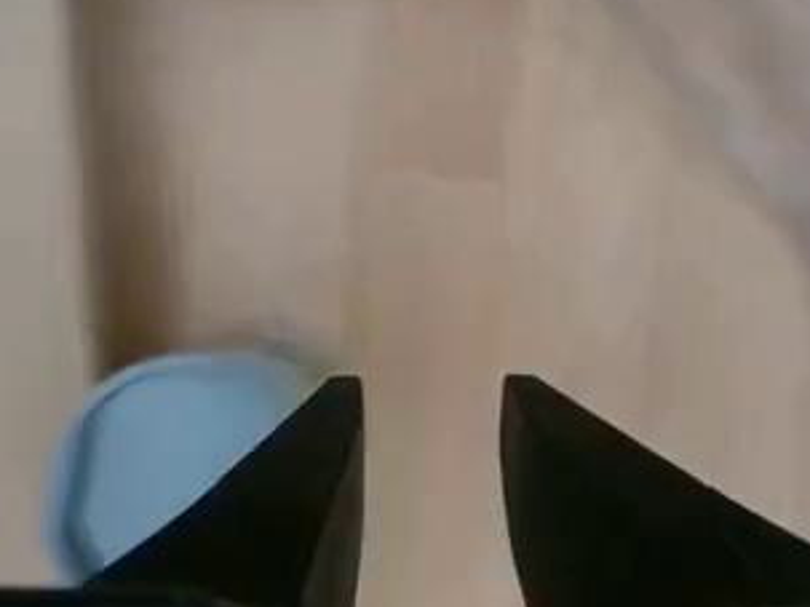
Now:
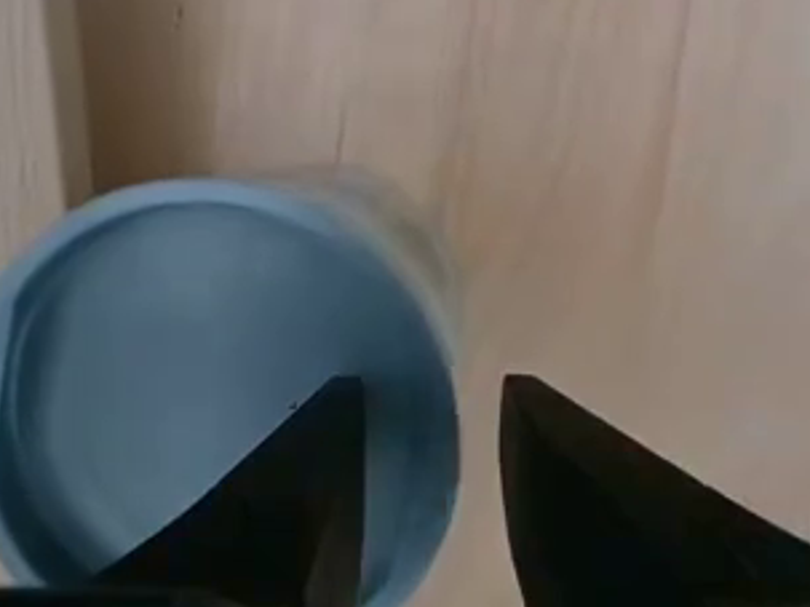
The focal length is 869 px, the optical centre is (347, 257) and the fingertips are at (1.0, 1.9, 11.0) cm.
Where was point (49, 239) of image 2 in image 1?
[92, 404]
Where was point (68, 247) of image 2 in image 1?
[103, 409]
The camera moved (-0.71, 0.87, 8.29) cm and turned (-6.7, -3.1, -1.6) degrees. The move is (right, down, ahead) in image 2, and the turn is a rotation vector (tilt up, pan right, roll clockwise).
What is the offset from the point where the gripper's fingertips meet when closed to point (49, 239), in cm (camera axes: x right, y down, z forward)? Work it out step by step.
Same point in image 1: (92, 404)
Lens distortion: small
Corrected for the turn = (92, 404) rotated by (6.7, 3.1, 1.6) degrees = (143, 293)
Parallax in x = 143 - 49 = 94 px
Pixels from centre = 143 - 347 = -204 px
Depth = (focal length * move right - pixels from centre * move ahead) / parallax = (869 * (-0.71) - (-204) * 8.29) / 94 = (-616.99 - (-1691.16)) / 94 = 1074.17 / 94 = 11.4 cm
Right of the camera = (x - centre x) * depth / focal length = (49 - 347) * 11.4 / 869 = -3.9 cm
Down from the camera = (y - centre y) * depth / focal length = (239 - 257) * 11.4 / 869 = -0.2 cm
From the fingertips = (right, down, depth) - fingertips = (-3.9, -0.2, 11.4) - (1.0, 1.9, 11.0) = (-4.9, -2.1, 0.4) cm
Is that point where the fingertips would close? no
